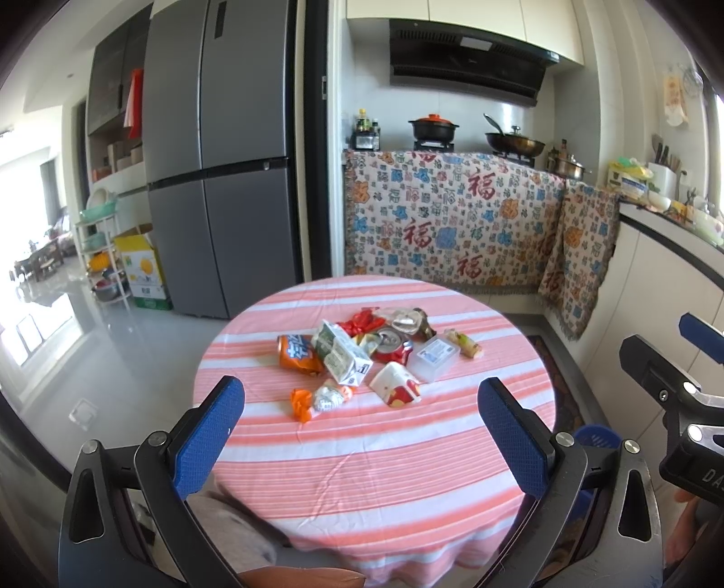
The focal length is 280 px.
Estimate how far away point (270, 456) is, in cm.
31.2
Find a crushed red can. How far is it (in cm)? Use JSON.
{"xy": [396, 348], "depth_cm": 47.4}
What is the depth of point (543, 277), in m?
1.06
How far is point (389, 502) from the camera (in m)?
0.26
